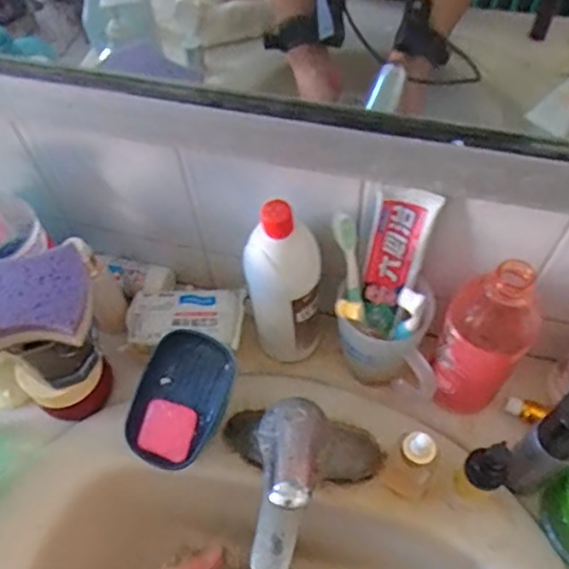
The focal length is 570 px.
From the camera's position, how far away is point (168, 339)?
0.50 metres

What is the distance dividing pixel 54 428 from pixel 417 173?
40.1 centimetres

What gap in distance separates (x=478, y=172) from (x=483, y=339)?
5.29 inches

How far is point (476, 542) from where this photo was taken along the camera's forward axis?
17.97 inches

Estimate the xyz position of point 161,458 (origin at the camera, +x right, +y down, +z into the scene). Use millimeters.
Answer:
(-105, 147, 484)

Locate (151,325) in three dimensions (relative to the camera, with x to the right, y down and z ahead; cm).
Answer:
(-12.6, 3.9, 54.0)

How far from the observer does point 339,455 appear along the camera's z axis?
0.46m

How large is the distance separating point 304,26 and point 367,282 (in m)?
0.37

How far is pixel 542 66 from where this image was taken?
2.509 feet

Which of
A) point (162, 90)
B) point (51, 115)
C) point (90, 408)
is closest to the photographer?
point (162, 90)

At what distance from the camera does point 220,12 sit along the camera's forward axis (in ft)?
2.48

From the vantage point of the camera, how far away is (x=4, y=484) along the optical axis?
51.1cm

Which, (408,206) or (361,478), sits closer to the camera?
(408,206)

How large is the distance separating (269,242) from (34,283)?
17.6cm

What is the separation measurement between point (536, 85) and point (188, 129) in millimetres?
564

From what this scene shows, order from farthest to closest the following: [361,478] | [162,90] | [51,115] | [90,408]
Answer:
1. [90,408]
2. [361,478]
3. [51,115]
4. [162,90]

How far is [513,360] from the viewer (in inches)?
17.01

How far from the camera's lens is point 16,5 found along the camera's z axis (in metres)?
1.94

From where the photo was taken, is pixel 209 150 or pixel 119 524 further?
pixel 119 524

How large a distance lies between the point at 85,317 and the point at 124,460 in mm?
167

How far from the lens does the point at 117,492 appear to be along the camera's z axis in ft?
1.68

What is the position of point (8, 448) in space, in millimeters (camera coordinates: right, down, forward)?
(-259, 153, 535)

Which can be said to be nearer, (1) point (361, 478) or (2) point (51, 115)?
(2) point (51, 115)
